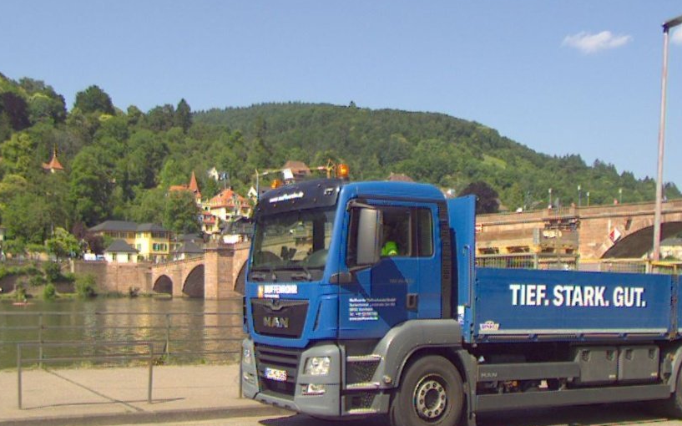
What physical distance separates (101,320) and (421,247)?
8.07 m

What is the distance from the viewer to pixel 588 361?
11.6 meters

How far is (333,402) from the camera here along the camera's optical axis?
9397mm

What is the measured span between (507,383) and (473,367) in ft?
1.99

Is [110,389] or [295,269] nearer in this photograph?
[295,269]

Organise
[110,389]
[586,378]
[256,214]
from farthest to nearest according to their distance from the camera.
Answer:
[586,378], [110,389], [256,214]

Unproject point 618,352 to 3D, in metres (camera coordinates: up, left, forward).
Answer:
(-1.89, -3.87, 12.01)

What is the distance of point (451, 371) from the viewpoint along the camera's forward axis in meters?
10.2

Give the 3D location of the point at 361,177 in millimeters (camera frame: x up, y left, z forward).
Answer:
(386, -221, 9811)

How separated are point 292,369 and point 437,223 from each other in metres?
2.48

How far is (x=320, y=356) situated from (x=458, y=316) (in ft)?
6.29

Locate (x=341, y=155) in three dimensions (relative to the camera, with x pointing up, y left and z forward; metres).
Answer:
(0.64, 0.02, 9.92)

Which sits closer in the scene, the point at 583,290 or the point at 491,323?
the point at 491,323

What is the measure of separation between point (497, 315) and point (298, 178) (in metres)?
3.02

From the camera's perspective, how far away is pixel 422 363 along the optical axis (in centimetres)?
990

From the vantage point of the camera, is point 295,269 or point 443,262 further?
point 443,262

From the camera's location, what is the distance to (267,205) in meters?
11.0

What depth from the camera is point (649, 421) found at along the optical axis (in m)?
11.2

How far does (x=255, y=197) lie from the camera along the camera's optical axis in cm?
1103

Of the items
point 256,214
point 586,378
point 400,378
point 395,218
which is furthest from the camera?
point 586,378

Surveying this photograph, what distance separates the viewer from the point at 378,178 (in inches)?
391

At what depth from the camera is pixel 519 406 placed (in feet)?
40.8

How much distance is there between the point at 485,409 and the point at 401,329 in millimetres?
2959
